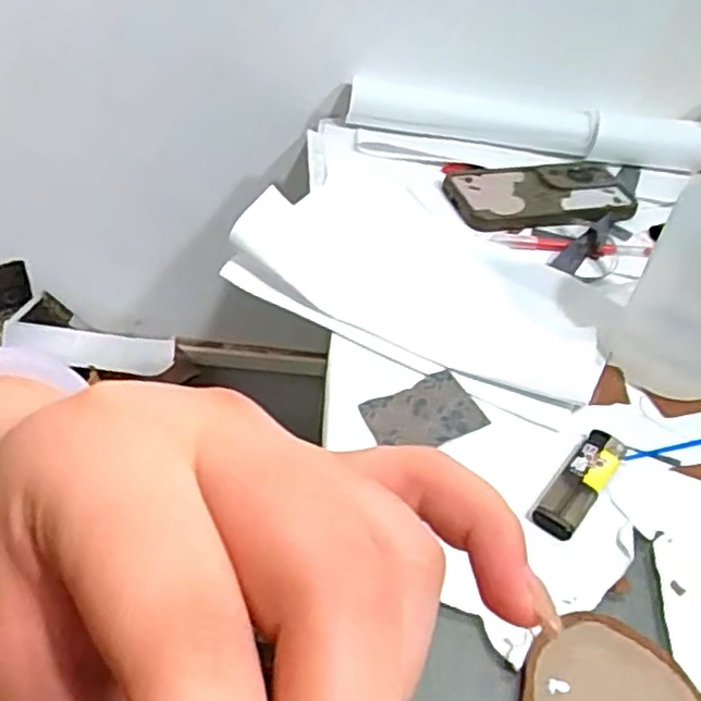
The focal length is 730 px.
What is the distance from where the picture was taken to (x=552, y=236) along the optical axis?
1.956 feet

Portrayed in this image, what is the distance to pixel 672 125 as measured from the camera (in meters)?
0.695

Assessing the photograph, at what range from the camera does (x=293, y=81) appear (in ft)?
2.431

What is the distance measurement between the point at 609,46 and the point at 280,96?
1.072ft

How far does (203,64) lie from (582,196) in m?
0.423

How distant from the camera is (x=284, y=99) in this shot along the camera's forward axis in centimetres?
77.5

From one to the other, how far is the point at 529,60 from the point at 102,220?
47.3 cm

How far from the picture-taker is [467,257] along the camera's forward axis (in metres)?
0.567

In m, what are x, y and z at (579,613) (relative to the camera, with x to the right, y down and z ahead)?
(0.108, 0.124, 0.345)

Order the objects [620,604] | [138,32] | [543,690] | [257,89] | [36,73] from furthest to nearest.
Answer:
[257,89] → [36,73] → [138,32] → [620,604] → [543,690]

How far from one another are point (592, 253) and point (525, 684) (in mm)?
359

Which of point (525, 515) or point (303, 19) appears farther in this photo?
point (303, 19)

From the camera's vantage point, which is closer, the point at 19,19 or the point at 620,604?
the point at 620,604

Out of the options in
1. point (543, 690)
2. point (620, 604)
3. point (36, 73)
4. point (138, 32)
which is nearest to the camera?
point (543, 690)

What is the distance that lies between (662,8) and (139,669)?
0.663 m

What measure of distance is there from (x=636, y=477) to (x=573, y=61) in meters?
0.421

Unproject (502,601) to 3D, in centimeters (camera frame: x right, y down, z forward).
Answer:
(3.0, 4.9, 14.4)

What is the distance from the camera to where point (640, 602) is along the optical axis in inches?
14.16

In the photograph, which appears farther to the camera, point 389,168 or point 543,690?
point 389,168

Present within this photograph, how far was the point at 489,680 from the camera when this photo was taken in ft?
1.046

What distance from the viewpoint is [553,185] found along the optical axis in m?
0.645

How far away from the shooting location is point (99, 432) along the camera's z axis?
4.91 inches

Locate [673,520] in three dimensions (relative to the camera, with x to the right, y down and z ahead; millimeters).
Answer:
(174, 92, 395)
